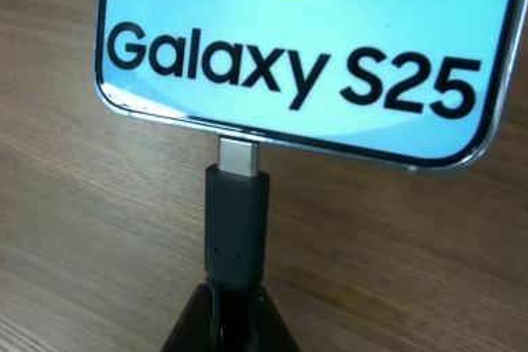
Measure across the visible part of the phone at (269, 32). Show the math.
True span ~ 6.7 cm
Endpoints: (98, 32), (519, 32)
Apparent span = 519 - 98 = 421 px
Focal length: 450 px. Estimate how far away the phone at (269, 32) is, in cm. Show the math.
Depth = focal length * true span / apparent span = 450 * 6.7 / 421 = 7.2 cm
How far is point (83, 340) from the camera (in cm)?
33.5
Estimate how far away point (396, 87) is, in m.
0.07
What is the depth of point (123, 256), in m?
0.34
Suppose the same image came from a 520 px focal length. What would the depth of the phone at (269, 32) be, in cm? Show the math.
Depth = focal length * true span / apparent span = 520 * 6.7 / 421 = 8.3 cm
